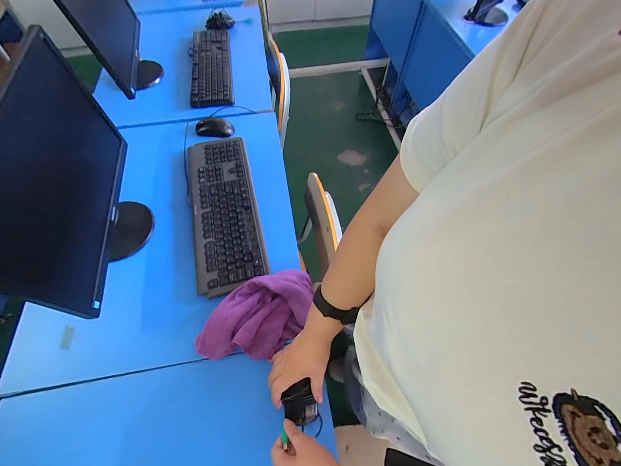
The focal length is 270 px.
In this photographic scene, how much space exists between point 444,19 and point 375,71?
96.3 cm

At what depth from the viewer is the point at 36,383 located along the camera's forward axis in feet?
1.680

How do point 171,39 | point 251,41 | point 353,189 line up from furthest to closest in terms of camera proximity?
point 353,189, point 251,41, point 171,39

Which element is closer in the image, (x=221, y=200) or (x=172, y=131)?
(x=221, y=200)

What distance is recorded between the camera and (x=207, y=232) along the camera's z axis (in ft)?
2.081

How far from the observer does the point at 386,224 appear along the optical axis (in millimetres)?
342

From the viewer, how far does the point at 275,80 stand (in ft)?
4.074

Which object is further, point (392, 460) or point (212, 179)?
point (212, 179)

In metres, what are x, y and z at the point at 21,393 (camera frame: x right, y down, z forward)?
(-0.540, 0.301, 0.505)

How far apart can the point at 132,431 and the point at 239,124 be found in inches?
32.30

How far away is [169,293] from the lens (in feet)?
1.958

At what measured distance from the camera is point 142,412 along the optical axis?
0.508 m

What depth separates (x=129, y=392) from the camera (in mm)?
513

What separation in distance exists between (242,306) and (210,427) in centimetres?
23.1

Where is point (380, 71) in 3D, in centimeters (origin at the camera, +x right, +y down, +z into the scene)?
(59.9, -139.1, 232.1)

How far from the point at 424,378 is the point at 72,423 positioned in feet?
2.061

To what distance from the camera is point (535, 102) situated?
0.548 ft

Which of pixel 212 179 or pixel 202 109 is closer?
pixel 212 179

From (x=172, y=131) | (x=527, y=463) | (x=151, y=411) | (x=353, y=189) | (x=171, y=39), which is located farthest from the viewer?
(x=353, y=189)

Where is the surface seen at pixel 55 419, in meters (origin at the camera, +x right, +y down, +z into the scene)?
(-0.459, 0.337, 0.486)

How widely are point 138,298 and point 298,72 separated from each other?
7.530ft

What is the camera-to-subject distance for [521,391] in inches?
6.34

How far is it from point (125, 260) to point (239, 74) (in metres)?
1.119
